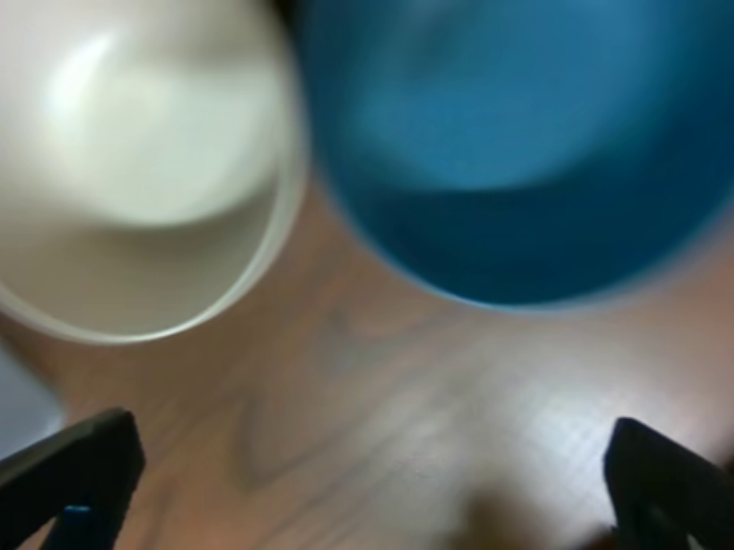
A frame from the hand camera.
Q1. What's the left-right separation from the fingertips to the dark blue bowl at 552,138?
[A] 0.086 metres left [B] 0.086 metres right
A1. B

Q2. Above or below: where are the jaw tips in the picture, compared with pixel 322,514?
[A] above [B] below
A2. A

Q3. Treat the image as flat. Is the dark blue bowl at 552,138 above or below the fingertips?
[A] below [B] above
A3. B

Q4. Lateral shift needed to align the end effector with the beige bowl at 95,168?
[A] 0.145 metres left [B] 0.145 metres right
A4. A

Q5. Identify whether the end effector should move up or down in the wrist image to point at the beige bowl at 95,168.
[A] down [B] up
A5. B

